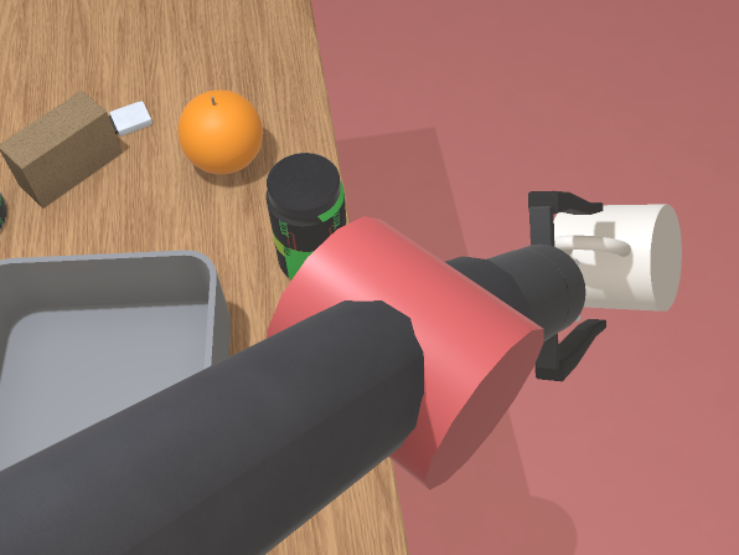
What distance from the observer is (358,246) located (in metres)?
0.416

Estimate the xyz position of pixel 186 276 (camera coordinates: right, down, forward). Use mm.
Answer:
(-157, -1, 775)

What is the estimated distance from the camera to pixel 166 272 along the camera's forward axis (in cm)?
76.9

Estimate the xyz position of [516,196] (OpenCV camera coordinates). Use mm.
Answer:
(308, -169, 1906)

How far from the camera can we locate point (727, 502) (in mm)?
1540

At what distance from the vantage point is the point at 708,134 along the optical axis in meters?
1.985

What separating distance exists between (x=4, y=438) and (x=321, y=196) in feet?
1.074

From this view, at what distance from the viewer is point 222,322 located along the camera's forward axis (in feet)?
2.478

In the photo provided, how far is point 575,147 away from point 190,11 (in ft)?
3.789

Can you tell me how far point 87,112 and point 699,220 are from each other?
1.377m

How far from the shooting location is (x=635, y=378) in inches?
65.78

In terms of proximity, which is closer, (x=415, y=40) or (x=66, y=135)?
(x=66, y=135)

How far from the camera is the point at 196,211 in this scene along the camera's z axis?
867 millimetres

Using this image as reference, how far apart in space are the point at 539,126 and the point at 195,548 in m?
1.838

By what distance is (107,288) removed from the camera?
78.7 cm

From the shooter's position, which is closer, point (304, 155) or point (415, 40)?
point (304, 155)

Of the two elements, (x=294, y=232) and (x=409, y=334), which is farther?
(x=294, y=232)
